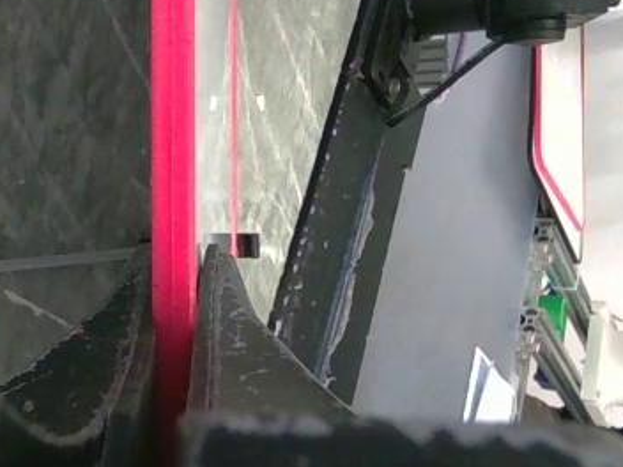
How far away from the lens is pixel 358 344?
57.0 centimetres

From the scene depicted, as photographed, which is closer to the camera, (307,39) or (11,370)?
(11,370)

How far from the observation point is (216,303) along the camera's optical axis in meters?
0.11

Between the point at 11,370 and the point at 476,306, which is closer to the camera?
the point at 11,370

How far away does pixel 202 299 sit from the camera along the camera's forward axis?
11.2cm

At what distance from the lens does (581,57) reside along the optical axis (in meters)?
1.19

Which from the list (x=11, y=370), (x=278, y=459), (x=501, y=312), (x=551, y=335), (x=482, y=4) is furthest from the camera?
(x=551, y=335)

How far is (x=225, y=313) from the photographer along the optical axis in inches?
4.24

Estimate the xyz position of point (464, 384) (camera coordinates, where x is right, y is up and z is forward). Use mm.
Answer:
(147, -147, 784)

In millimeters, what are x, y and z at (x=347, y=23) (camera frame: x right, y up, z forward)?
(25, 152, 549)

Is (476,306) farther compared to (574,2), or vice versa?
(476,306)

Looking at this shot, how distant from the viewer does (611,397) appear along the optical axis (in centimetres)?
115.7

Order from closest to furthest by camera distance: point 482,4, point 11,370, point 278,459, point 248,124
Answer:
1. point 278,459
2. point 11,370
3. point 248,124
4. point 482,4

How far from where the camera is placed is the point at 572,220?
104.5 centimetres

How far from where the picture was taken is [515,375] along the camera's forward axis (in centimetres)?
95.2

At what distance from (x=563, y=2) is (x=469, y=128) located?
25.5 centimetres

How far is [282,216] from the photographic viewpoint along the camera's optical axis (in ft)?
1.59

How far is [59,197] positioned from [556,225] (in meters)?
0.80

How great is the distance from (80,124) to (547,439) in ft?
1.05

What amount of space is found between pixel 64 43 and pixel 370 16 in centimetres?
30.5

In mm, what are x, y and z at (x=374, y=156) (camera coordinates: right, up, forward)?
(46, 59, 588)

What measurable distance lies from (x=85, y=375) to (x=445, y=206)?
65.7 cm

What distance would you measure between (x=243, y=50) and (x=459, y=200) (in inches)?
14.67
